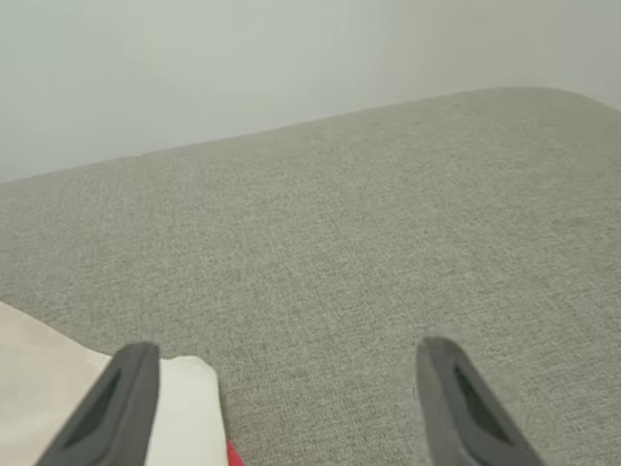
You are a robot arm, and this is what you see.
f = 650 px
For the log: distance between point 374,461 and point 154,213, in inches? 8.1 in.
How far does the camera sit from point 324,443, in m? 0.206 m.
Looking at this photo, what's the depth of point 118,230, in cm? 33.8 cm.
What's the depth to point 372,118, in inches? 18.5 in.
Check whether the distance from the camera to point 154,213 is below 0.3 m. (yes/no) No.
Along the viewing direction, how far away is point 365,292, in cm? 27.1 cm.
